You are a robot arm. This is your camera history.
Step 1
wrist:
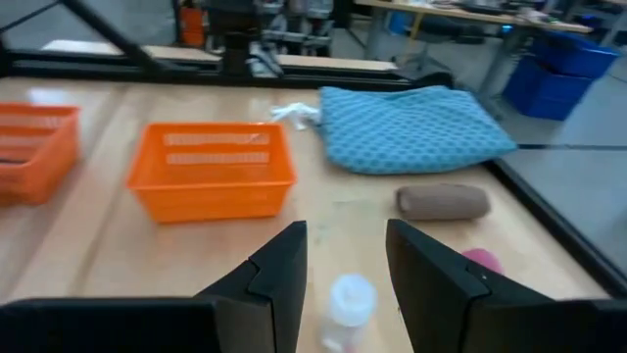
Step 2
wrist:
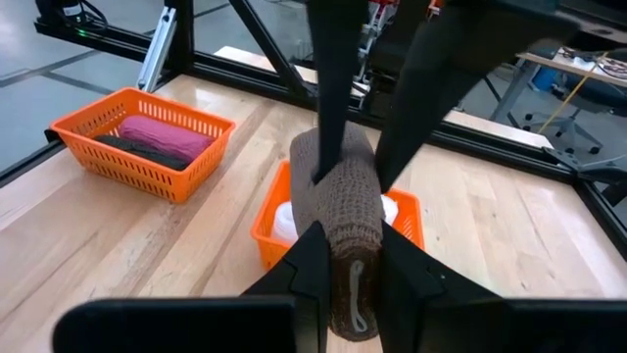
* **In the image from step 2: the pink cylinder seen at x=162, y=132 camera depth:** 36.9 cm
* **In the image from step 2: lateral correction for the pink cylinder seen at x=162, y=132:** Left
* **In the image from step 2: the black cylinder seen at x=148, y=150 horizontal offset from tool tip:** Left 19.4 cm
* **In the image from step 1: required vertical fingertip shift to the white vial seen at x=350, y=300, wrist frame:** Down 9.3 cm
